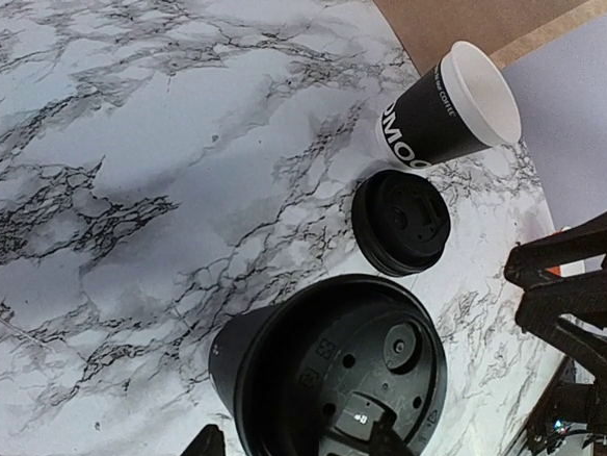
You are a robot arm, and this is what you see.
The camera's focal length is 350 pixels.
If the camera fired its flash, would the black cup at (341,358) catch less of that light than the black lid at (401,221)? -> no
Once the picture is rotated 180 degrees, which would have the larger top-origin y pixel value, the black cup or the black lid? -> the black lid
Suppose scene points in front of the lens get negative z values. Which object's z is the minimum of the two, the black lid or the black cup? -> the black lid
